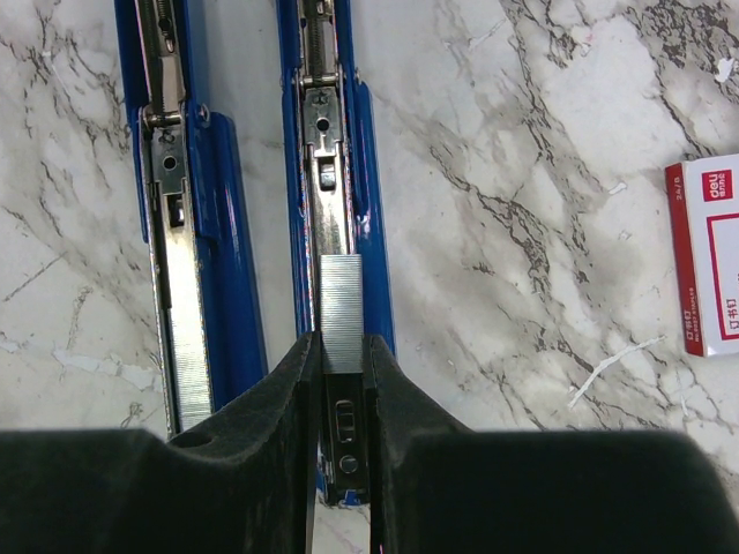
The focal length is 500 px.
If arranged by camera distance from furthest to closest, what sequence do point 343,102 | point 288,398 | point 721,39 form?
point 721,39 → point 343,102 → point 288,398

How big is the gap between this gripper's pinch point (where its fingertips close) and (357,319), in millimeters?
8

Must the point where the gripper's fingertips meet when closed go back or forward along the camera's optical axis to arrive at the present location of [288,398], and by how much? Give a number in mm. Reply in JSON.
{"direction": "back", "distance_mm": 57}

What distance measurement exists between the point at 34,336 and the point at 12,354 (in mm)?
12

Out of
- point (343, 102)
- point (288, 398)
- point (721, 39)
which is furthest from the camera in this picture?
point (721, 39)

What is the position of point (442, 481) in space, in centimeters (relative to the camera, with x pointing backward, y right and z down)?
(-3.2, 0.5, 1.3)

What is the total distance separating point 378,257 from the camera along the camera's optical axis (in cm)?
16.7

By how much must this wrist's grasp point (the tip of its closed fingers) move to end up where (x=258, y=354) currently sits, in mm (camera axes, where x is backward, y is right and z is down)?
(-32, -34, 9)

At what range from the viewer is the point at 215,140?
6.97 inches

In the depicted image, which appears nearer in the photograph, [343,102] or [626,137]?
[343,102]

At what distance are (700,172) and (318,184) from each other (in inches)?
5.11

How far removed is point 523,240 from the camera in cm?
18.4

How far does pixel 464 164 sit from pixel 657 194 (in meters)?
0.07

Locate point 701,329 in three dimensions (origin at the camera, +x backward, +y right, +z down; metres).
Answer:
(-0.172, 0.114, 0.018)

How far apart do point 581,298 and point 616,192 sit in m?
0.04

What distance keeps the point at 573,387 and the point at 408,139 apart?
10.9 centimetres

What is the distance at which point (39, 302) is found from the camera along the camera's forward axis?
191 mm

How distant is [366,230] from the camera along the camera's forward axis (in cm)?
16.5

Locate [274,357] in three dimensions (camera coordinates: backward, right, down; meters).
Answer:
(-0.187, -0.036, 0.030)

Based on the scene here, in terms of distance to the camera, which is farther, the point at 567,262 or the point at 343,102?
the point at 567,262

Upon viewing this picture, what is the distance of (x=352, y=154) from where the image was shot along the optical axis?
161mm

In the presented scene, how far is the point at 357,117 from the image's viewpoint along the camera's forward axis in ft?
0.54

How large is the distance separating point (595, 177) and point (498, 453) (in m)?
0.17

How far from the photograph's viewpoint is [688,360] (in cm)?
18.2

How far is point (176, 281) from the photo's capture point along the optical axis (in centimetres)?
16.1

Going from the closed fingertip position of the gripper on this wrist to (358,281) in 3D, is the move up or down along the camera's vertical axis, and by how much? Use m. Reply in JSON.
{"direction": "up", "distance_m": 0.018}
